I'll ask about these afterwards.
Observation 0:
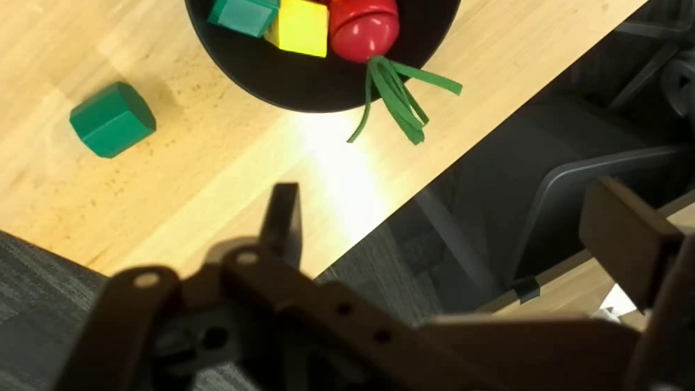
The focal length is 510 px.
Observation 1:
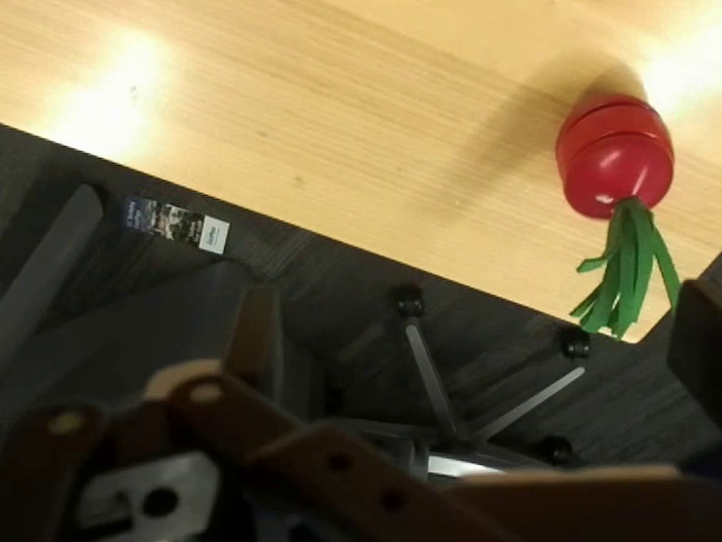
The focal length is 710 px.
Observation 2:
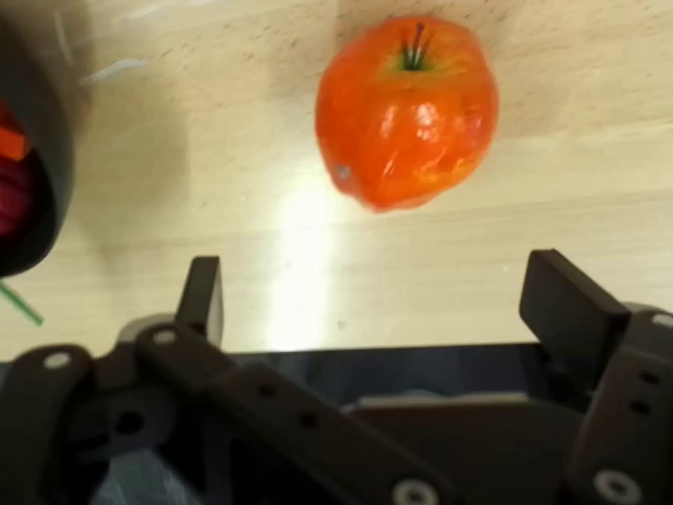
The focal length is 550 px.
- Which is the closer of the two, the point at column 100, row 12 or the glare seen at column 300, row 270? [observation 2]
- The point at column 100, row 12, it seems.
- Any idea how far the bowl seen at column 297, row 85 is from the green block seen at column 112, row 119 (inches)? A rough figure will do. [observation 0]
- 5 inches or so.
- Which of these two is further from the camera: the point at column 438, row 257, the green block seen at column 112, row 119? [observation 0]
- The point at column 438, row 257.
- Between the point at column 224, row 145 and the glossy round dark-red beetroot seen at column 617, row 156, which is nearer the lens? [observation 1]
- The glossy round dark-red beetroot seen at column 617, row 156 sits closer.
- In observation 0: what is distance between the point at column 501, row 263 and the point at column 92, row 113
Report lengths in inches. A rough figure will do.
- Looks like 39 inches.
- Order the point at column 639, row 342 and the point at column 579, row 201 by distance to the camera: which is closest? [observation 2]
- The point at column 639, row 342 sits closer.
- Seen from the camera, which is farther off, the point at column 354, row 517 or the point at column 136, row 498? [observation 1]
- It would be the point at column 136, row 498.
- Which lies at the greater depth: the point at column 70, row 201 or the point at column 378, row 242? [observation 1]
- The point at column 70, row 201 is further.
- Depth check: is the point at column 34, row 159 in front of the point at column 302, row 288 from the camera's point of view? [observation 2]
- yes
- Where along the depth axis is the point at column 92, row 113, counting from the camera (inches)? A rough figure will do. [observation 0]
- The camera is 14 inches from the point at column 92, row 113.
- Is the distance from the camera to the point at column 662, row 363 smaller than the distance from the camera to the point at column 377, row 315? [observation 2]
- yes
